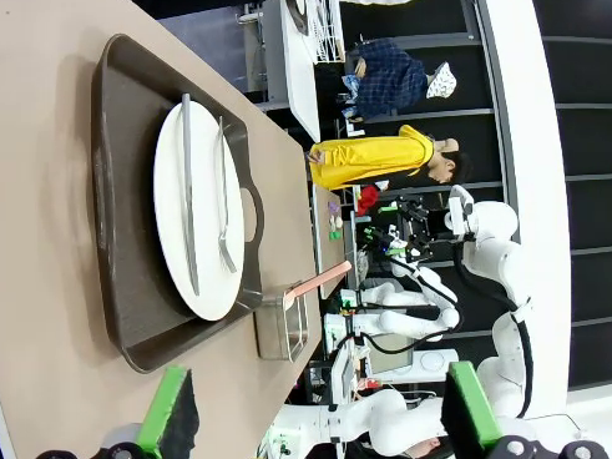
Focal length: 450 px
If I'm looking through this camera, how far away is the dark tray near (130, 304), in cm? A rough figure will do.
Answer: 37
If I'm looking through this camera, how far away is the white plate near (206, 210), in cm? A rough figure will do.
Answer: 54
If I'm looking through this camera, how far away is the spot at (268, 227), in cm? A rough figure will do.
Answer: 88
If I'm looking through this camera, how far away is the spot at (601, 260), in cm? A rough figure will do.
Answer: 406
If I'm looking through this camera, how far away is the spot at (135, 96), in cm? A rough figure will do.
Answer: 41
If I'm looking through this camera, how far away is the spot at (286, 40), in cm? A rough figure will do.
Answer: 136
